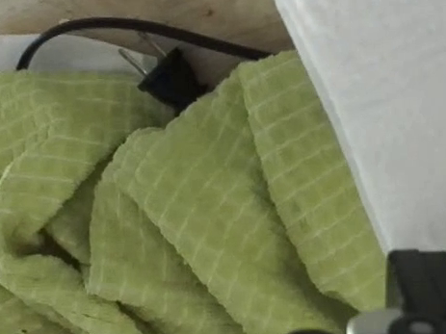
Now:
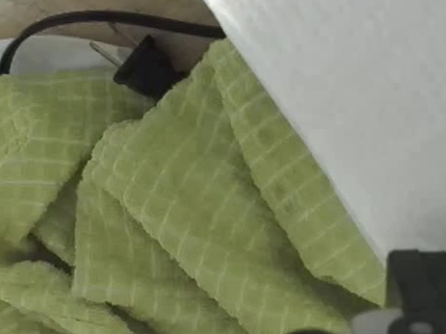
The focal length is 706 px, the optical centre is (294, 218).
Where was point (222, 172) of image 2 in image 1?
[239, 185]
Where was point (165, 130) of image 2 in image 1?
[187, 140]
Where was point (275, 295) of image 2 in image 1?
[280, 305]
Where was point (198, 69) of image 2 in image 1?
[225, 86]
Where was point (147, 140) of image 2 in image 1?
[170, 148]
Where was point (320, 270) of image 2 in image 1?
[326, 286]
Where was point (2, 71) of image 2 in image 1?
[21, 66]
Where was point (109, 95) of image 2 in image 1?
[128, 100]
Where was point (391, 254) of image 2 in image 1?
on the gripper
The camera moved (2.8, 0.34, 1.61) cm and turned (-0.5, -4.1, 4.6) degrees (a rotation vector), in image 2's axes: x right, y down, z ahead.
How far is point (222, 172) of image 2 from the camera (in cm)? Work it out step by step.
Same point in image 1: (239, 185)
Lens distortion: small
With the camera's turn undone = (239, 185) rotated by (0.5, 4.1, -4.6) degrees = (287, 181)
Disparity in x = 287 − 222 = 65 px
Pixels from centre = 287 − 294 = -7 px
Depth = (focal length × move right − pixels from centre × move ahead) ÷ disparity = (706 × 2.8 − (-7) × 1.61) ÷ 65 = (1976.8 − (-11.27)) ÷ 65 = 1988.07 ÷ 65 = 30.6 cm
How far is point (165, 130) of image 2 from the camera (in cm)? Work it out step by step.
Same point in image 1: (187, 140)
Lens distortion: small
With the camera's turn undone = (187, 140) rotated by (0.5, 4.1, -4.6) degrees = (232, 141)
Disparity in x = 232 − 165 = 67 px
Pixels from centre = 232 − 294 = -62 px
Depth = (focal length × move right − pixels from centre × move ahead) ÷ disparity = (706 × 2.8 − (-62) × 1.61) ÷ 67 = (1976.8 − (-99.82)) ÷ 67 = 2076.62 ÷ 67 = 31.0 cm
